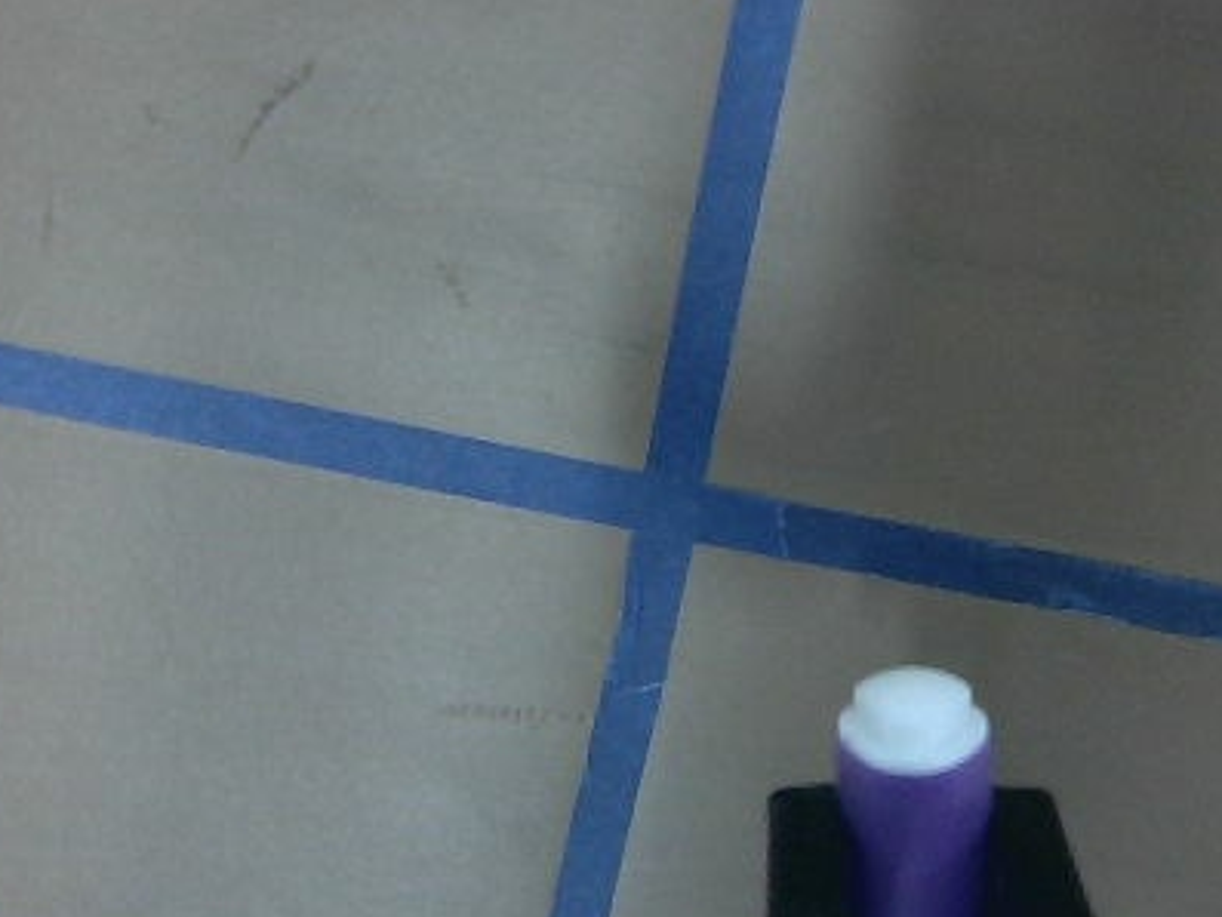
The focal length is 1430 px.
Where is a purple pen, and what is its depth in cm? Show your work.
Location: (909, 727)
Edges: (857, 883), (980, 883)
Apparent size = 980 - 857 = 123 px
True size ≈ 1.2 cm
Distance = focal length × true size / apparent size = 1430 × 1.2 / 123 = 14.0 cm
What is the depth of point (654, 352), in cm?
22.9
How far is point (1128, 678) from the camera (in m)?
0.244
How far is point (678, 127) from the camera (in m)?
0.221
